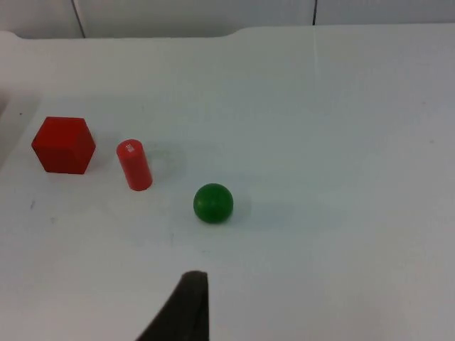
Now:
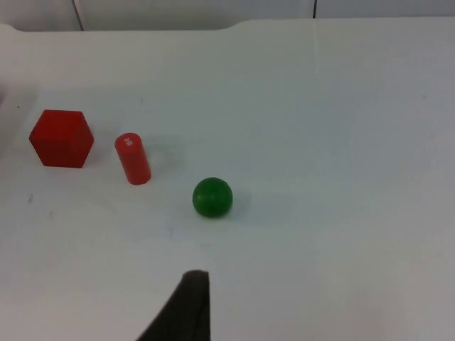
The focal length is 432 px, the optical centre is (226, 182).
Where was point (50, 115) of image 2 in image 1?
[52, 122]
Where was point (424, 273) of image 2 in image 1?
[424, 278]
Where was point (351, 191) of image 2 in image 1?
[352, 197]
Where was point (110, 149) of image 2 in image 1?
[112, 155]
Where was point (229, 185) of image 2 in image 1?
[230, 191]
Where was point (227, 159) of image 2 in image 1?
[228, 165]
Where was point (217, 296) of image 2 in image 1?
[219, 302]
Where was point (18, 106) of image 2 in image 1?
[20, 113]
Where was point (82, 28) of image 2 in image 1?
[83, 35]
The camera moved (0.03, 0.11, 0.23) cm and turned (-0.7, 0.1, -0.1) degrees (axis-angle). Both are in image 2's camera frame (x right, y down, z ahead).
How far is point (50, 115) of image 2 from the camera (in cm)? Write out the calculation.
Same point in image 1: (52, 122)
Lens distortion: small
With the camera's turn undone = (52, 122) rotated by (0.7, -0.1, 0.1) degrees = (51, 116)
Shift in x = 51 - 50 = 1 px, too small to triangulate
Depth by eye ~ 52.2 cm
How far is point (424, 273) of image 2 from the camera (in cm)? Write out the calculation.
Same point in image 1: (424, 278)
Lens distortion: small
With the camera's turn undone = (424, 278) rotated by (0.7, -0.1, 0.1) degrees = (422, 273)
Shift in x = 422 - 424 = -2 px, too small to triangulate
Depth by eye ~ 42.0 cm
